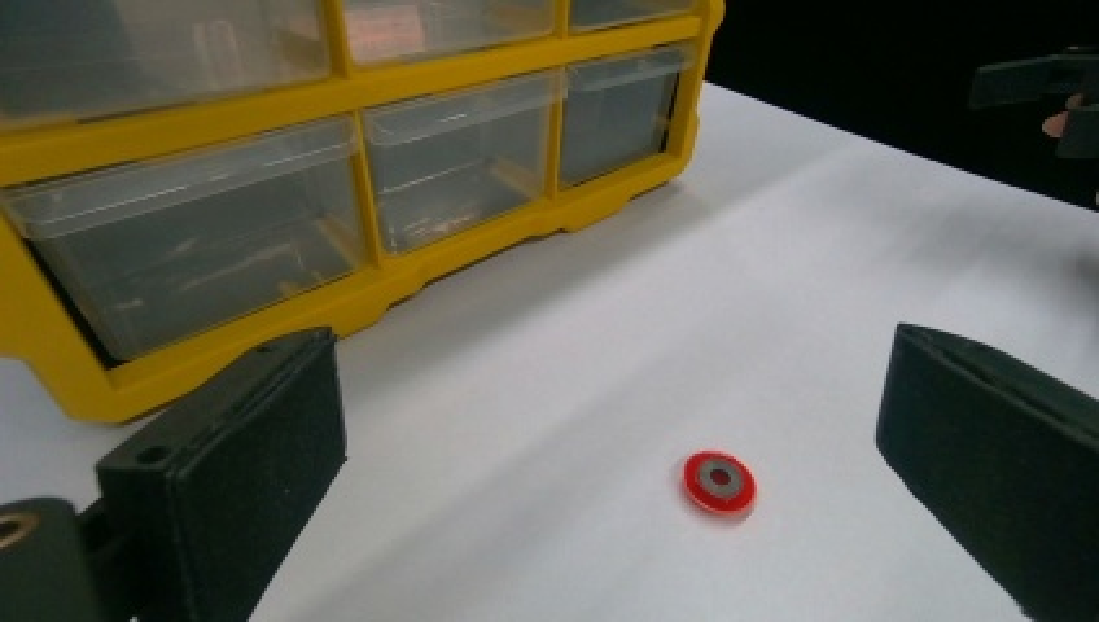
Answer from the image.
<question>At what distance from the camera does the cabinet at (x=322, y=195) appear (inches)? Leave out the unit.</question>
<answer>9.9</answer>
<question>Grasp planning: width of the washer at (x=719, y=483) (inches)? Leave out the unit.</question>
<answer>1.2</answer>
